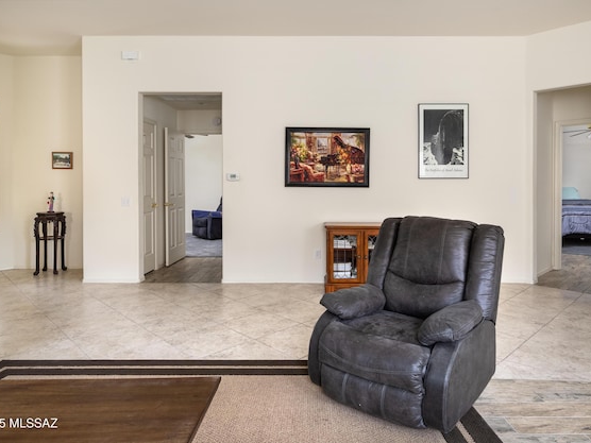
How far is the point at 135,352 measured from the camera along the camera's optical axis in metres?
3.10

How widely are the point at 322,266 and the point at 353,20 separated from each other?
2.97 meters

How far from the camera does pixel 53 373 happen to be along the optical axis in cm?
272

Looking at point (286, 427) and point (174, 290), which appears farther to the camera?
point (174, 290)

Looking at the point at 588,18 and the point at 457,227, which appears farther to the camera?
the point at 588,18

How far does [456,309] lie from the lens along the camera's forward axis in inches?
84.7

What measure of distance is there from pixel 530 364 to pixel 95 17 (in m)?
5.43

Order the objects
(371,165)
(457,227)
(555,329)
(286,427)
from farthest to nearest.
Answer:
(371,165), (555,329), (457,227), (286,427)

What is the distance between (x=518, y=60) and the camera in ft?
17.3

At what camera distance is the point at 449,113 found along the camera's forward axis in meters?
5.31

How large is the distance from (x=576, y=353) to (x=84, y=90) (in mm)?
5937

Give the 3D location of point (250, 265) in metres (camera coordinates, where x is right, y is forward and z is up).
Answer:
(-0.58, 5.50, -0.57)

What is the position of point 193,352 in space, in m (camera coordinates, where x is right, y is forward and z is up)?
(-0.74, 3.11, -0.95)

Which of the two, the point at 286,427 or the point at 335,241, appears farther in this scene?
the point at 335,241

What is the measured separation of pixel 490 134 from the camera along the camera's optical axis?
534cm

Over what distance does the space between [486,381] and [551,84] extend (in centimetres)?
431

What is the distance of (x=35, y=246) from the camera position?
643cm

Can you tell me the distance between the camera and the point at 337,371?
2.22 meters

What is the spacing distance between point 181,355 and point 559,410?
238 cm

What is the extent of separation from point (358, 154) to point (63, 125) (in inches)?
175

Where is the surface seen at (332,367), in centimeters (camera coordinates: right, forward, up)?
(20, 225, -78)

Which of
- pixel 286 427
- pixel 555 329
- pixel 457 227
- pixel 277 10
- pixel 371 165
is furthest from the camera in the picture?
pixel 371 165

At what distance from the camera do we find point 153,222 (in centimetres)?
640
